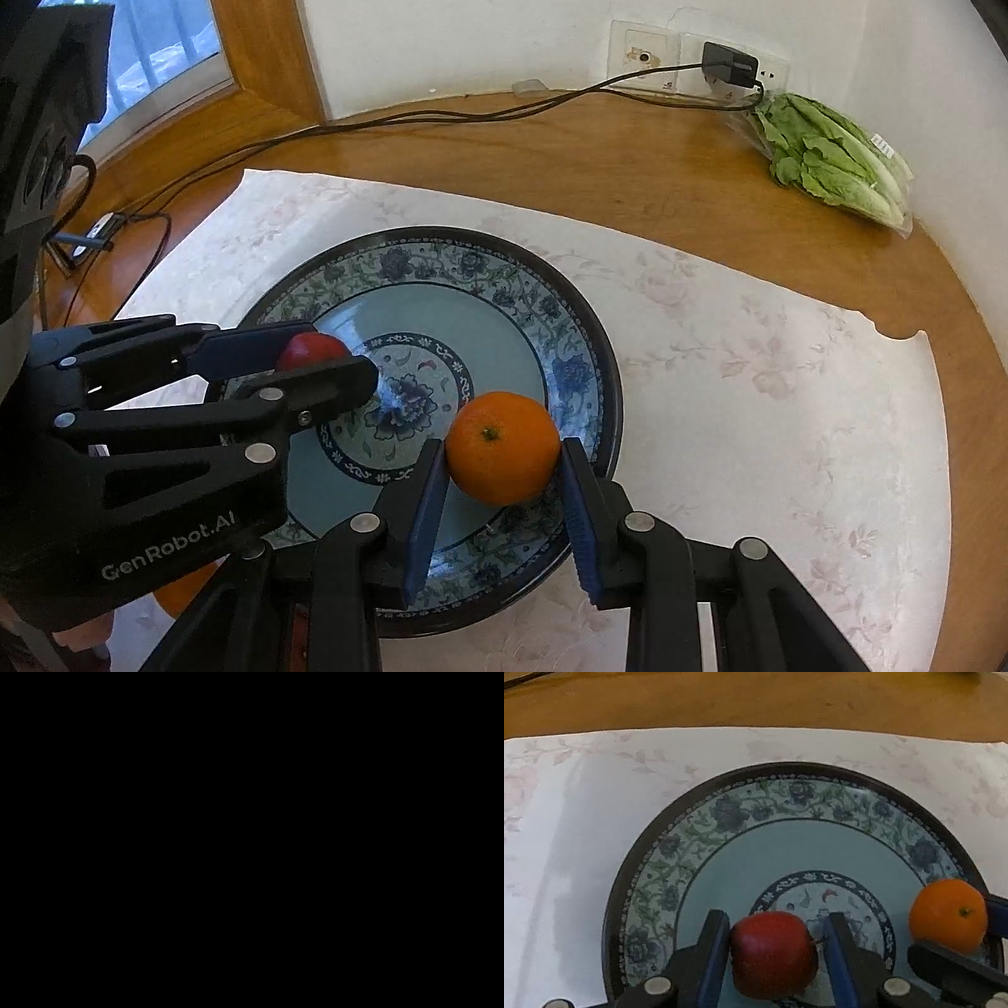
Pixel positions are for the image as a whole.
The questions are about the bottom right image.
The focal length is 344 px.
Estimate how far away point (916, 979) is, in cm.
13.3
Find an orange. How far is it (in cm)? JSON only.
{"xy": [946, 913], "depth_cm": 12.3}
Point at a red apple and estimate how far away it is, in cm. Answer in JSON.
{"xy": [772, 954], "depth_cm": 10.4}
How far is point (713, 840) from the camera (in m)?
0.15
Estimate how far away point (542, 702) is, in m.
0.23
